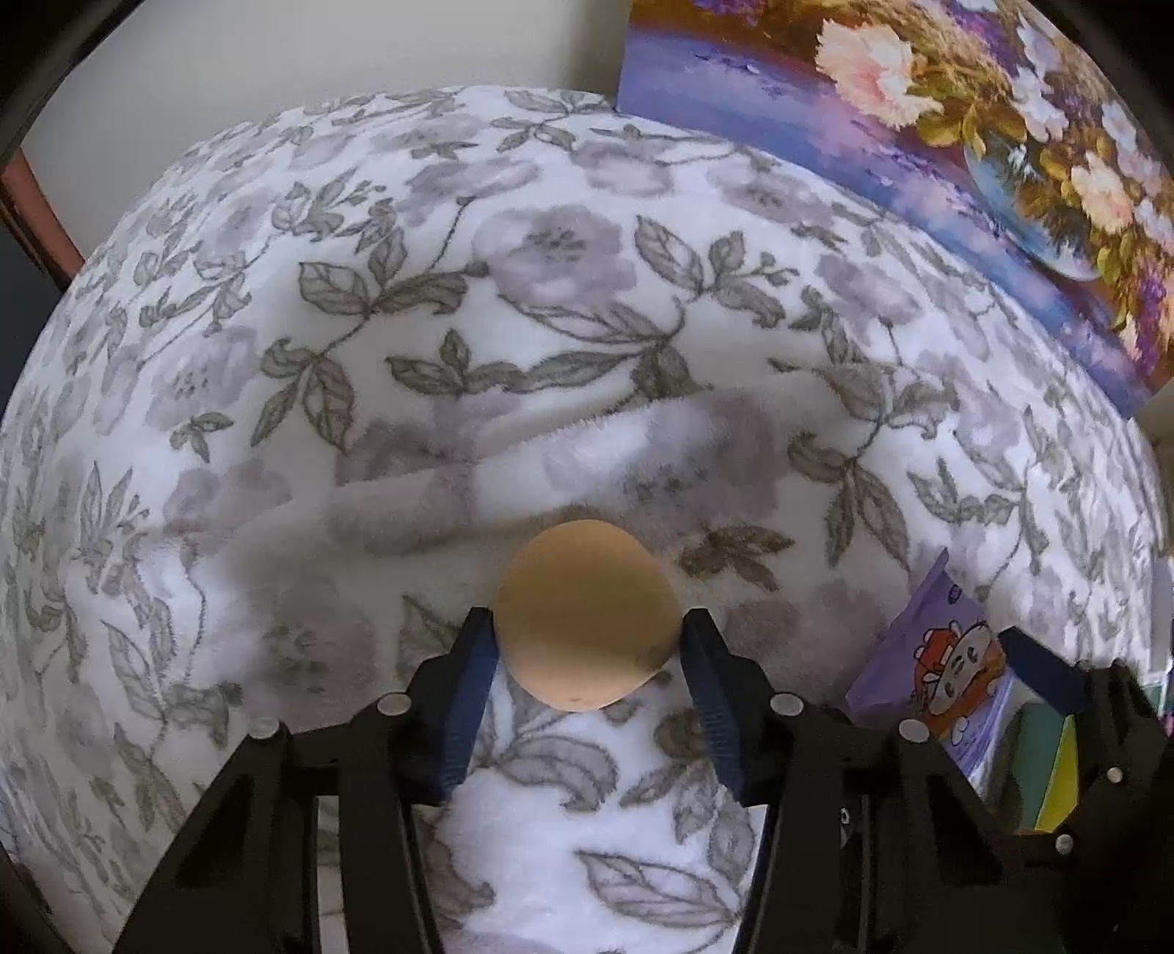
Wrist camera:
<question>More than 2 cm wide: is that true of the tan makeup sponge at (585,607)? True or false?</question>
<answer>true</answer>
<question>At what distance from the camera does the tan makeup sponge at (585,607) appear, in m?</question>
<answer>It's about 0.11 m away.</answer>
